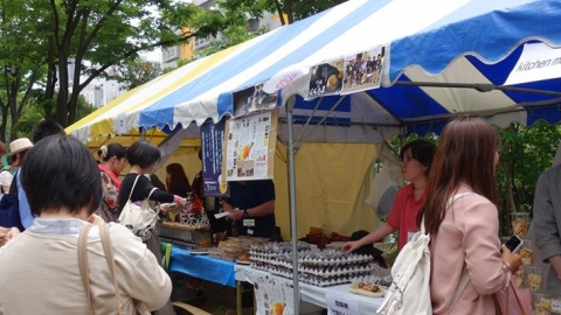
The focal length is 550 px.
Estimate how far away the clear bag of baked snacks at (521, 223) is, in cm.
319.1
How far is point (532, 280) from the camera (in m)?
3.06
